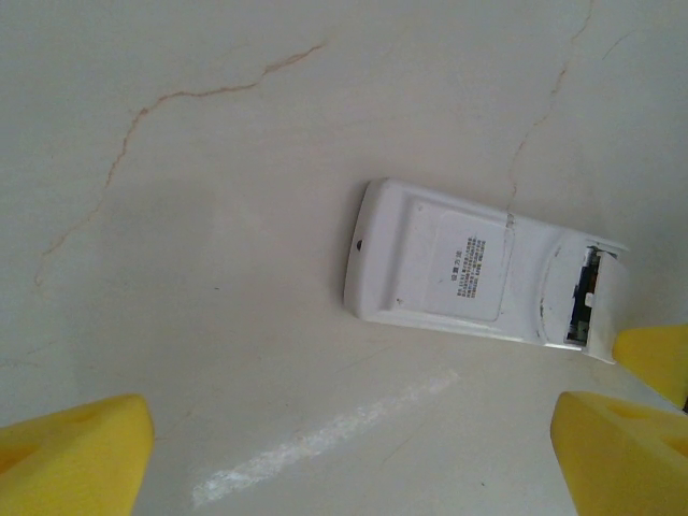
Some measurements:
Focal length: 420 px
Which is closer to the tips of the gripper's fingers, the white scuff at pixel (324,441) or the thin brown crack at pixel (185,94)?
The white scuff.
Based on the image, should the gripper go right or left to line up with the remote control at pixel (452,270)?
Right.
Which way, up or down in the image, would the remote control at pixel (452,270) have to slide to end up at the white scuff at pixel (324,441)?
Down.
